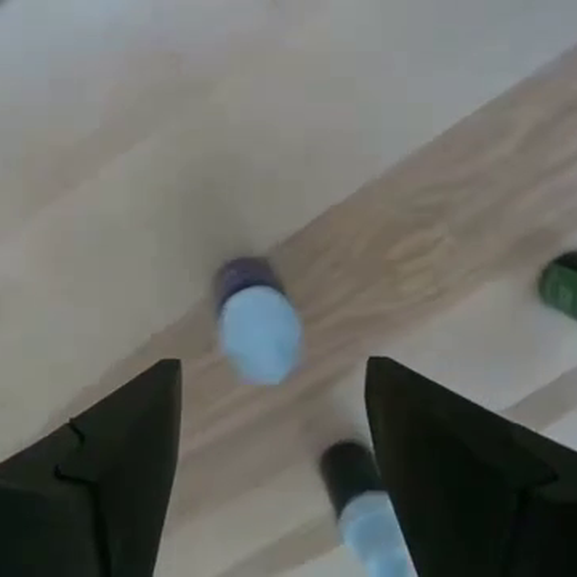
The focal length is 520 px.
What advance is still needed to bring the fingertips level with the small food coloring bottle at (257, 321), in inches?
0.3 inches.
